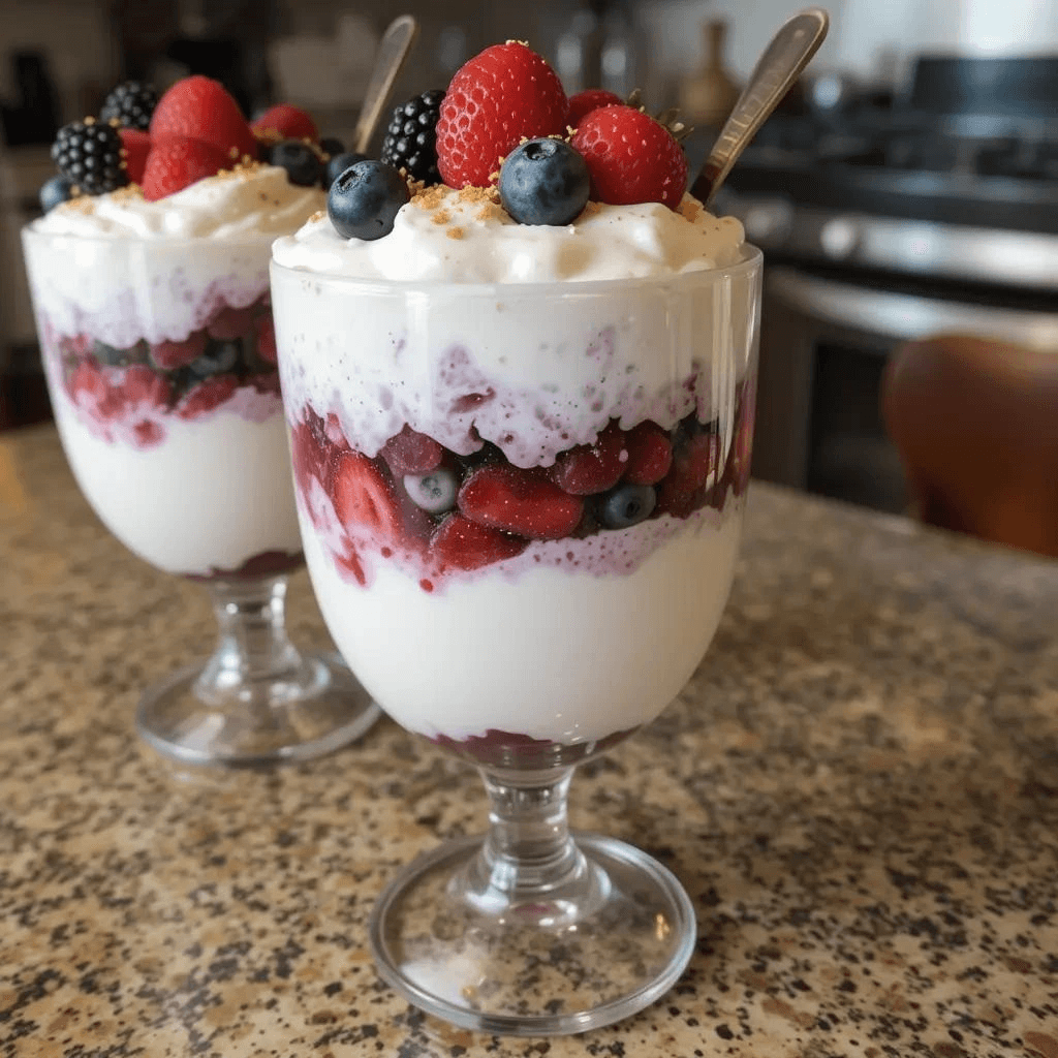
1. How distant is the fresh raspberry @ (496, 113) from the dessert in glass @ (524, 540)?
7.8 centimetres
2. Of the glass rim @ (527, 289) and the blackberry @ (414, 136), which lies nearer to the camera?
the glass rim
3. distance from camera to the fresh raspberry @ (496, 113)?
32.7 centimetres
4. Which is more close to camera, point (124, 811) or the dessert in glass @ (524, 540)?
the dessert in glass @ (524, 540)
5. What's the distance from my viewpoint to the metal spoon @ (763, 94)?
34.3 centimetres
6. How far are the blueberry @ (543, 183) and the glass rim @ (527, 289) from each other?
2.1 centimetres
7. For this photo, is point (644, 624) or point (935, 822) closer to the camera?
point (644, 624)
